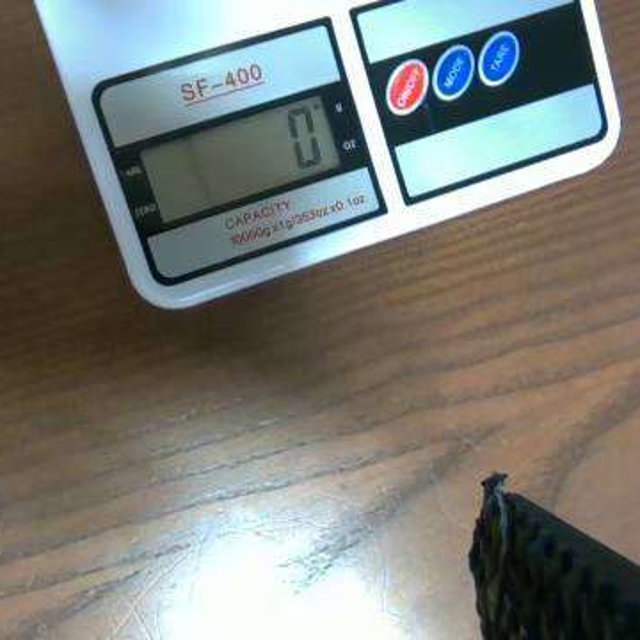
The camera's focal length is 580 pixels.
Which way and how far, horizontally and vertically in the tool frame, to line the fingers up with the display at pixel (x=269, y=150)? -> Right: 0.4in / up: 1.8in
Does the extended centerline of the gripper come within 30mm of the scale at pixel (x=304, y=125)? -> Nope
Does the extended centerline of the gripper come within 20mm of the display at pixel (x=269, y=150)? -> Nope
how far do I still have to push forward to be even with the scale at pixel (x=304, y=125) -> 3.7in
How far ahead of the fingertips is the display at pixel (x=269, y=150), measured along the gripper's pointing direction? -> 3.5in
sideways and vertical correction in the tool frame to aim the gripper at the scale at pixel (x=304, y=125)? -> Right: 0.8in / up: 2.0in
